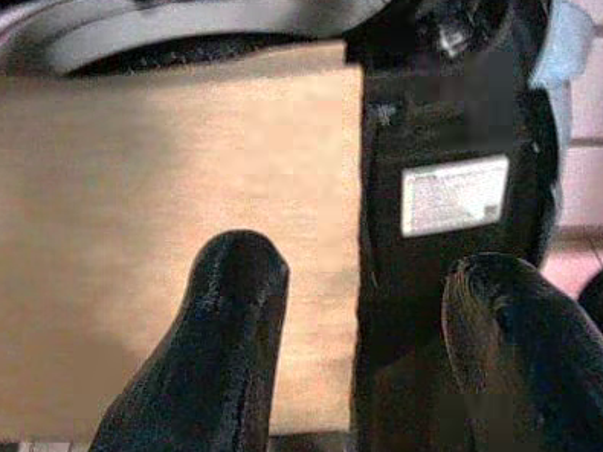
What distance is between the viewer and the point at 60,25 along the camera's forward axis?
0.657m

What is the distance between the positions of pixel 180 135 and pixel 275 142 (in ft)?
0.173

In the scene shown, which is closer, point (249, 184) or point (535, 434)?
point (535, 434)

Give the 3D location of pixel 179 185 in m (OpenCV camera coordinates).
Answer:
(-0.071, -0.023, 0.360)

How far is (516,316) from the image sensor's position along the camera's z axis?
78 millimetres

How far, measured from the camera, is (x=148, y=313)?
413 mm

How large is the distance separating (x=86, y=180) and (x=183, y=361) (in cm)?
31.6

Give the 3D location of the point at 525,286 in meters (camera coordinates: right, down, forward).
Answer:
(0.031, 0.008, 0.084)

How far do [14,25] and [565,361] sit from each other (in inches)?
26.88

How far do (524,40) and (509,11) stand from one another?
0.058 feet

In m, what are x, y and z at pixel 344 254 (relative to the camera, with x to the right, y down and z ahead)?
(0.027, 0.018, 0.384)

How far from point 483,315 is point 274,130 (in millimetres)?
267

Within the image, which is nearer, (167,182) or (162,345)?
(162,345)

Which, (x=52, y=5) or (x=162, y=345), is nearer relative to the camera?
(x=162, y=345)

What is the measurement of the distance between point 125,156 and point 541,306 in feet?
1.005

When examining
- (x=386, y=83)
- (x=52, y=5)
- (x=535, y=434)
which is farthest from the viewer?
(x=52, y=5)

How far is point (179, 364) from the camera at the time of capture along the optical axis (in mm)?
68

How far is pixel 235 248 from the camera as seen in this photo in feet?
0.315

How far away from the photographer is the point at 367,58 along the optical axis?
0.348 m

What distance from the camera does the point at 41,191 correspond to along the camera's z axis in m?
0.366

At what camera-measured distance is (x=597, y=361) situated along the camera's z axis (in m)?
0.069

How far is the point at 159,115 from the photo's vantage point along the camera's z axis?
339 millimetres

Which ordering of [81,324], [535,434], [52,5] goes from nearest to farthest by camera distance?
[535,434] < [81,324] < [52,5]
